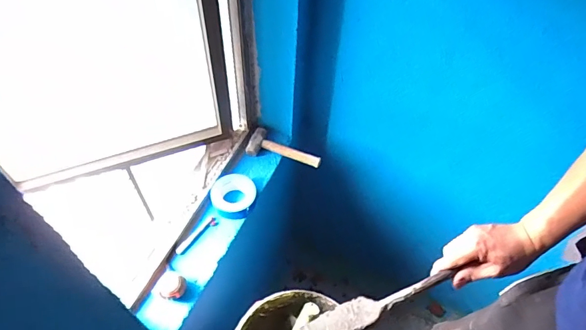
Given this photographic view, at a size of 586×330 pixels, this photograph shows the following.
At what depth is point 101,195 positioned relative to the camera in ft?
6.416

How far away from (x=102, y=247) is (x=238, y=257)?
112.4 centimetres

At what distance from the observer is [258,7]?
1.076 m

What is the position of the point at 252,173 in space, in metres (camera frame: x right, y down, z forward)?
(-0.129, 0.029, 1.287)

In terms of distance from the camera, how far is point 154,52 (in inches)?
47.30

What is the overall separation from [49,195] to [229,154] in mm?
1000

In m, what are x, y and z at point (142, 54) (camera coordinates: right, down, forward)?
(-0.437, -0.321, 1.172)

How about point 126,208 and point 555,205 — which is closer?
point 555,205

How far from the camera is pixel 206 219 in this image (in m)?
1.178

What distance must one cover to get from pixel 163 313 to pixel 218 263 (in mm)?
188

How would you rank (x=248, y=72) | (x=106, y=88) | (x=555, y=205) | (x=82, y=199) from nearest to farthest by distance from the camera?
(x=555, y=205), (x=106, y=88), (x=248, y=72), (x=82, y=199)

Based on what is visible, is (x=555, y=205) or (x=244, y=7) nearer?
(x=555, y=205)

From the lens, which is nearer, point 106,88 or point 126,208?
point 106,88

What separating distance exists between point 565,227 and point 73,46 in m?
1.028

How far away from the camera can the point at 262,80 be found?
1274 mm

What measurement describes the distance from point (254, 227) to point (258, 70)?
0.492 metres

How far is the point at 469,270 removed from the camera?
1.911 ft

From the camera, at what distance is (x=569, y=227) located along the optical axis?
0.527 metres

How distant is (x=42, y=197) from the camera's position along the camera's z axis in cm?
177.4

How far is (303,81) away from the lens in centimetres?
125.4

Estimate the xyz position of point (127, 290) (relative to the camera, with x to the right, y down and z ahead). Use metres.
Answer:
(-0.867, 0.658, 2.112)

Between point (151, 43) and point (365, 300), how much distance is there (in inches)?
37.53

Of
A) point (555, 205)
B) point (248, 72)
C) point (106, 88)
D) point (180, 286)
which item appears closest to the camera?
point (555, 205)
